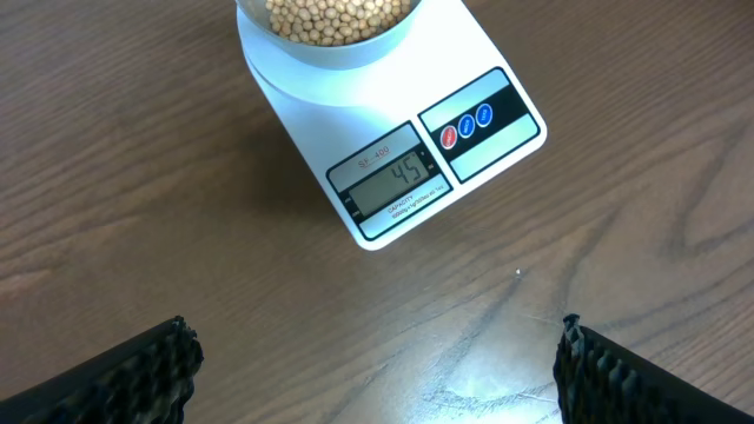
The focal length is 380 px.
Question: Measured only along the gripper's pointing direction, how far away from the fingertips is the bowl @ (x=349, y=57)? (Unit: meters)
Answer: About 0.161 m

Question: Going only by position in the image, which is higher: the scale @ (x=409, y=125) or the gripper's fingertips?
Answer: The scale @ (x=409, y=125)

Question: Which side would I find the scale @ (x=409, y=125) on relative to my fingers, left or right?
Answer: Right

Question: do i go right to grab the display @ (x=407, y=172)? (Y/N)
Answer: Y

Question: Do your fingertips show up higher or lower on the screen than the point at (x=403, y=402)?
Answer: Higher

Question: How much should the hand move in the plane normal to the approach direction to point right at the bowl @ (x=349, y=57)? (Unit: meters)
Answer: Left: 0.017 m and up: 0.056 m

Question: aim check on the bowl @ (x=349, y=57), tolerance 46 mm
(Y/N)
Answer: N

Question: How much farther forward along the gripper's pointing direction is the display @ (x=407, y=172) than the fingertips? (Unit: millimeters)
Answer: About 170 mm

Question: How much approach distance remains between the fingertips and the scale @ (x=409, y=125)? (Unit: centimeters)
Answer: About 18.5 cm

